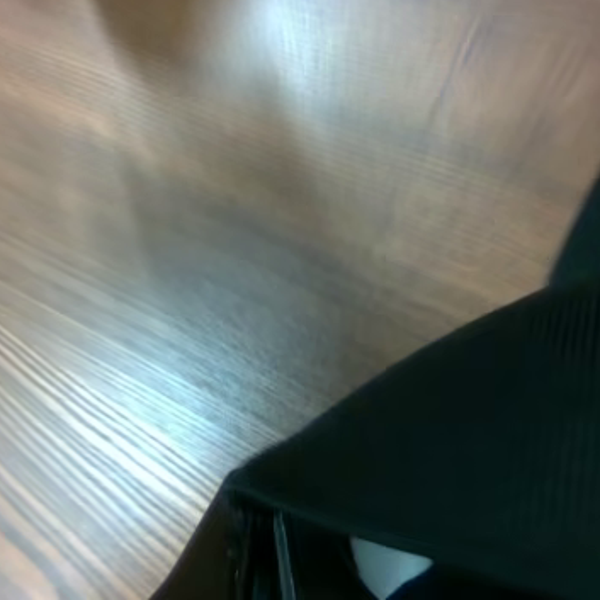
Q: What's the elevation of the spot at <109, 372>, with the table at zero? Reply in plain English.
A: It's 0 millimetres up.
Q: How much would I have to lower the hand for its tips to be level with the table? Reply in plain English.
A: The tips are 135 millimetres up.
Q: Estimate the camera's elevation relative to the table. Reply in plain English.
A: It's 217 millimetres up.
